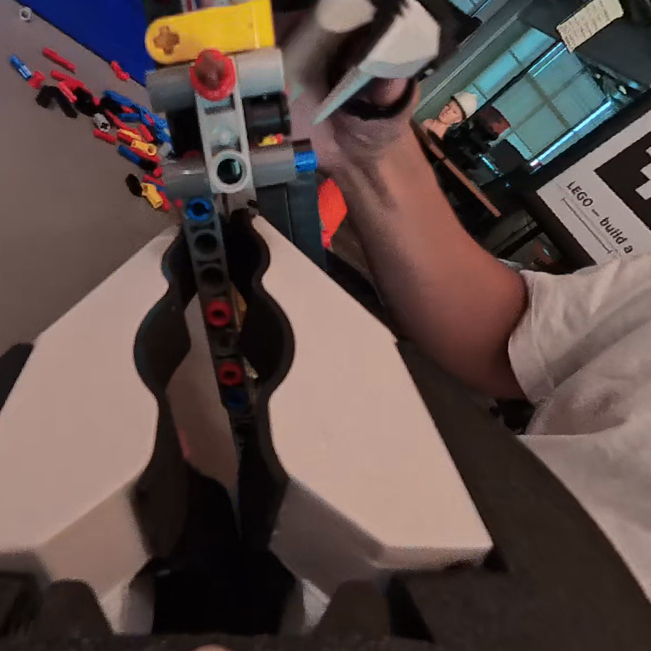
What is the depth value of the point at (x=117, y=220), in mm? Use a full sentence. Looking through the camera, the point at (x=117, y=220) is about 284 millimetres away.
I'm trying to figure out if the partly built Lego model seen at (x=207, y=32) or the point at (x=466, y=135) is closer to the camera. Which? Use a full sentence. Of the partly built Lego model seen at (x=207, y=32) and the point at (x=466, y=135), the lower depth value goes to the partly built Lego model seen at (x=207, y=32).
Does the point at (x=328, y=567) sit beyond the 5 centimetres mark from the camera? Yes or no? yes
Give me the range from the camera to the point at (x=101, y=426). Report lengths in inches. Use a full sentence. The point at (x=101, y=426) sits 3.0 inches from the camera.
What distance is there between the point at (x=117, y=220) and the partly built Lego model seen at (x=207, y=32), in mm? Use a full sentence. In the real scene, the point at (x=117, y=220) and the partly built Lego model seen at (x=207, y=32) are separated by 212 millimetres, point to point.
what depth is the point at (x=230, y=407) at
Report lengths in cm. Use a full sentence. From the viewpoint of this photo, the point at (x=230, y=407) is 13.5 centimetres away.
